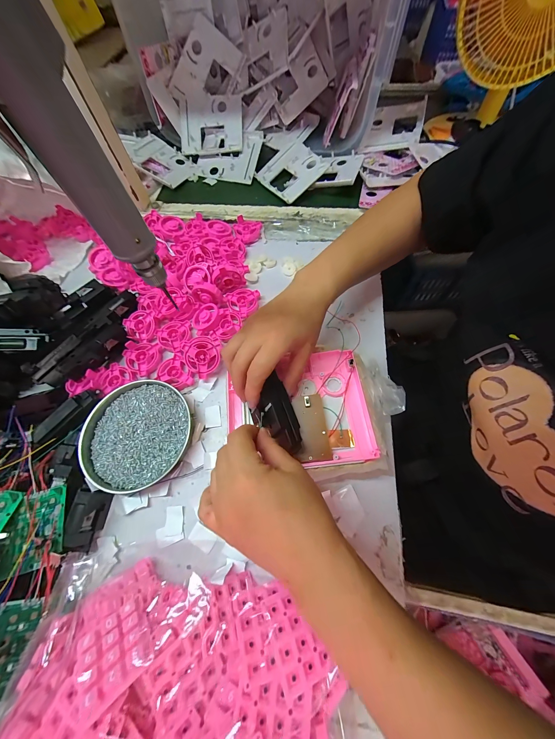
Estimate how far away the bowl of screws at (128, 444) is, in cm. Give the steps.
Edge pixels: (134, 381), (134, 493)
True size ≈ 14.5 cm
Size in pixels = 493 - 381 = 112 px
Focal length ≈ 250 px
Distance from the camera = focal length · true size / size in pixels = 250 · 14.5 / 112 = 32.4 cm
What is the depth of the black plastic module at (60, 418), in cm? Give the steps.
Edge pixels: (36, 446), (95, 391)
True size ≈ 10.2 cm
Size in pixels = √((95 - 36)² + (446 - 391)²) = 81 px
Distance from the camera = focal length · true size / size in pixels = 250 · 10.2 / 81 = 31.5 cm
